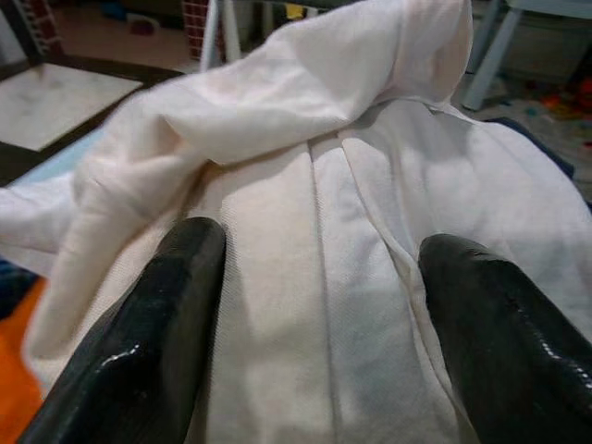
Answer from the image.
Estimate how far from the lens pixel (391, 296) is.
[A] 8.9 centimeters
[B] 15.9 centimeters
[A] 8.9 centimeters
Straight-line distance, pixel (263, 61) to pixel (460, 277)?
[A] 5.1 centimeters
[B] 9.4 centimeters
[B] 9.4 centimeters
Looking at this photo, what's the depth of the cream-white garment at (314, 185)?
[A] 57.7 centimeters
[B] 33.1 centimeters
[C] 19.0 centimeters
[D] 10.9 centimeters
[D] 10.9 centimeters
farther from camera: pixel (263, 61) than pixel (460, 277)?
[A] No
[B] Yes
[B] Yes
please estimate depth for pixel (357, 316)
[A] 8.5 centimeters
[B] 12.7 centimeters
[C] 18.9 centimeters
[A] 8.5 centimeters
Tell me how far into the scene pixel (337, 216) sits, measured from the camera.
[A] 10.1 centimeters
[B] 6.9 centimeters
[A] 10.1 centimeters
